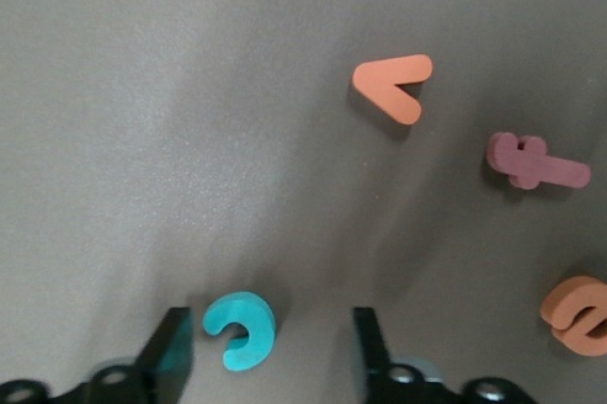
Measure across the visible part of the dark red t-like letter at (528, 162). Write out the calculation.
True span ≈ 3.4 cm
Edge pixels: (486, 156), (590, 172)
Span in pixels = √((590 - 486)² + (172 - 156)²) = 105 px
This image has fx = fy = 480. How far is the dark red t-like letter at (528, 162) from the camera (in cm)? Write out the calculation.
Distance from the camera = focal length × true span / span in pixels = 480 × 3.4 / 105 = 15.5 cm
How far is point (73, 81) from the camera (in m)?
0.162
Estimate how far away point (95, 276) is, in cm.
16.5
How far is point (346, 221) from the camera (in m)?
0.164
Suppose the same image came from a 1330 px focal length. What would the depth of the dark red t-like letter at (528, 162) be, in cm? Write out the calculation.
Distance from the camera = focal length × true span / span in pixels = 1330 × 3.4 / 105 = 43.1 cm
